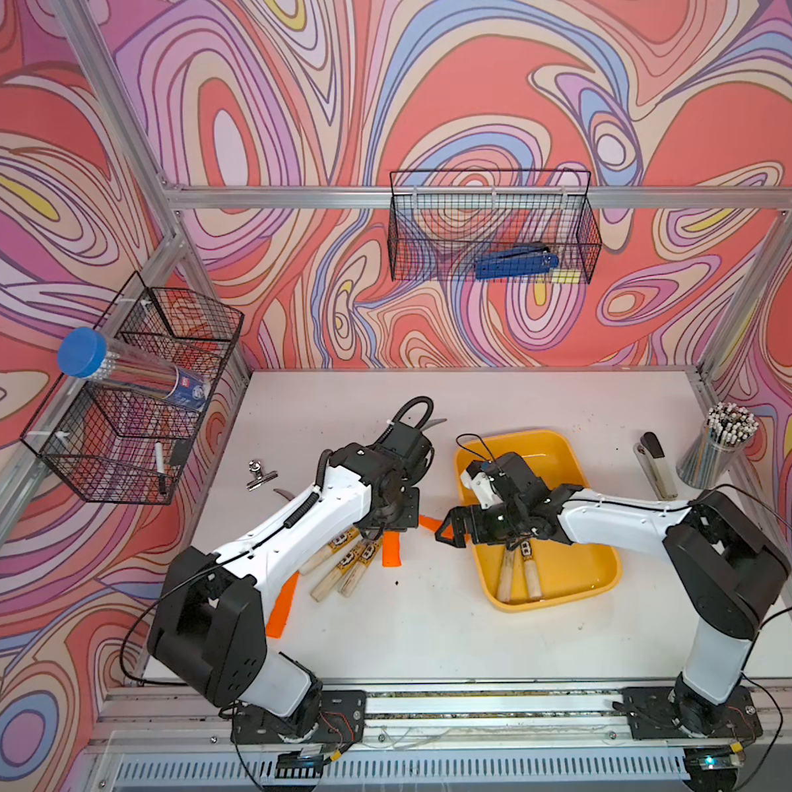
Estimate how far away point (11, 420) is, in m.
0.596
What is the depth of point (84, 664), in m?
0.731
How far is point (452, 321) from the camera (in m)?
1.165
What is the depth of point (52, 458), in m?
0.620
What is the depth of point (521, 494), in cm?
72.8
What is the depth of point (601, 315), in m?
1.155
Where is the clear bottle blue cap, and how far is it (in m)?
(84, 354), 0.634 m
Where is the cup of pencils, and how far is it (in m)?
(727, 427), 0.881 m
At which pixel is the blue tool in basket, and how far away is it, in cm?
(540, 258), 88.1 cm
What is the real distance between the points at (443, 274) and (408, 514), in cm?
56.5
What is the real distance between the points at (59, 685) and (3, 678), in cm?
10.1
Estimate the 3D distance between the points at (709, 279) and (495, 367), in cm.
52.8
